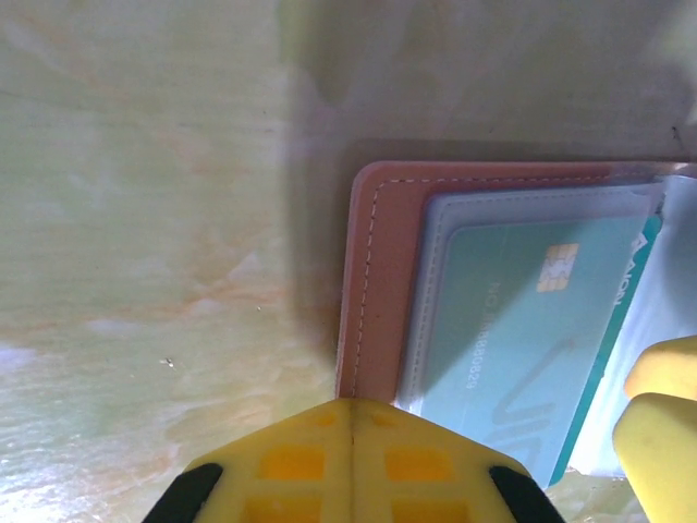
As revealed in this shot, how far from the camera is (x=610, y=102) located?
9.0 centimetres

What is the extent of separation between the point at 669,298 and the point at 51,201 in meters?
0.14

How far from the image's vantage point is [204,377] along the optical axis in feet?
0.27

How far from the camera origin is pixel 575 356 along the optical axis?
0.342 feet

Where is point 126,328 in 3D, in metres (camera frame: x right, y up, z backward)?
(-0.038, -0.011, -0.072)

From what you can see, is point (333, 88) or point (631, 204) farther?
point (631, 204)

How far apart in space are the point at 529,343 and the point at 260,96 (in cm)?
7.7

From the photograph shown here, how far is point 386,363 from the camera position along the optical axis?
0.09 meters

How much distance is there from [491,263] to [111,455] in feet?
0.27

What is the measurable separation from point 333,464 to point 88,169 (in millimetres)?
57

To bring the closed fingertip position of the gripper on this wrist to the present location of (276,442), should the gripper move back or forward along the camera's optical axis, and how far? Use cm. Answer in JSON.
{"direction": "back", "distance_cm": 2.3}

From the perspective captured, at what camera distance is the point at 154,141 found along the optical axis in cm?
6.2

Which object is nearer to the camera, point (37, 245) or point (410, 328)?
point (37, 245)

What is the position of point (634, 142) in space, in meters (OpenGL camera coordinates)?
(0.066, 0.027, -0.097)

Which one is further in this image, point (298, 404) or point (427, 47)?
point (298, 404)

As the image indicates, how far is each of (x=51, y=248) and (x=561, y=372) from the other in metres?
0.11

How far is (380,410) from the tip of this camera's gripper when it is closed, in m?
0.01

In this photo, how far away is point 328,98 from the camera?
69 mm

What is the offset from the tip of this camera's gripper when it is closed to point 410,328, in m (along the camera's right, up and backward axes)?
(0.011, 0.016, 0.008)

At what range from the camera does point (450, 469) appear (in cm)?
6.5

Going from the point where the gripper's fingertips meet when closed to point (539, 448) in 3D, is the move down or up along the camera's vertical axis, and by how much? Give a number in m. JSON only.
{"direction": "down", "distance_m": 0.021}

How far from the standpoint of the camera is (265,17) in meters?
0.06

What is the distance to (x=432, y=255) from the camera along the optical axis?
80 mm

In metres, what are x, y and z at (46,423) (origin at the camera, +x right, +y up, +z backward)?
(-0.053, -0.028, -0.074)
